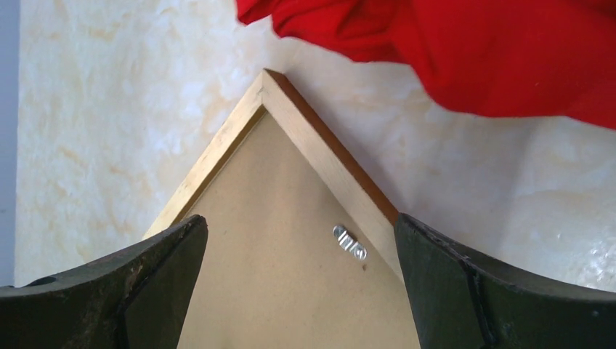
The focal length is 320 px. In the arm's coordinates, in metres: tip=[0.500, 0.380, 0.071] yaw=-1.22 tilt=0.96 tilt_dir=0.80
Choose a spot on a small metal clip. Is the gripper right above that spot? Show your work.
Small metal clip: pixel (349, 245)
Where the gripper would land: (332, 210)
Gap right in the picture ≈ 0.011 m
Gap up in the picture ≈ -0.018 m
Picture right, in the arm's axes = (cos(yaw), sin(yaw)) = (cos(-1.22), sin(-1.22)) = (0.344, -0.939)
Picture up, in the arm's axes = (-sin(yaw), cos(yaw)) = (0.939, 0.344)
Move = gap right · picture right + gap up · picture up = 0.011 · (0.344, -0.939) + (-0.018) · (0.939, 0.344) = (-0.013, -0.017) m
Goal = tip + move = (0.500, 0.380) + (-0.013, -0.017) = (0.487, 0.363) m
Length of the move = √((-0.013)² + (-0.017)²) = 0.021 m
Lined up (within 0.02 m)? 0.021 ≥ 0.02, so no
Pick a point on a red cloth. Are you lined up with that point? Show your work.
Red cloth: pixel (508, 57)
Where the gripper would land: (332, 210)
Gap right in the picture ≈ 0.083 m
Gap up in the picture ≈ 0.066 m
Picture right, in the arm's axes = (cos(yaw), sin(yaw)) = (cos(-1.22), sin(-1.22)) = (0.344, -0.939)
Picture up, in the arm's axes = (-sin(yaw), cos(yaw)) = (0.939, 0.344)
Move = gap right · picture right + gap up · picture up = 0.083 · (0.344, -0.939) + 0.066 · (0.939, 0.344) = (0.091, -0.055) m
Goal = tip + move = (0.500, 0.380) + (0.091, -0.055) = (0.591, 0.325) m
Length of the move = √(0.091² + (-0.055)²) = 0.106 m
Lined up (within 0.02 m)? 0.106 ≥ 0.02, so no
